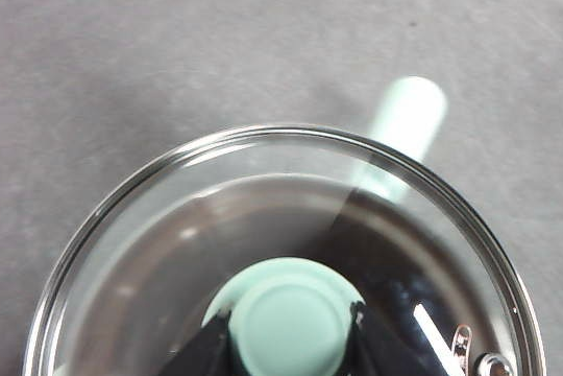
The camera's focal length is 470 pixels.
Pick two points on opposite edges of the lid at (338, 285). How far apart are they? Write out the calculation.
Real size: about 15.7 cm
Edges: (45, 289), (521, 284)
Apparent size = sqrt((521 - 45)^2 + (289 - 284)^2) = 476 px
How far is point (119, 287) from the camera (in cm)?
16.1
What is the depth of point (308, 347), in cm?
10.9
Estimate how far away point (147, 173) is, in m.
0.166
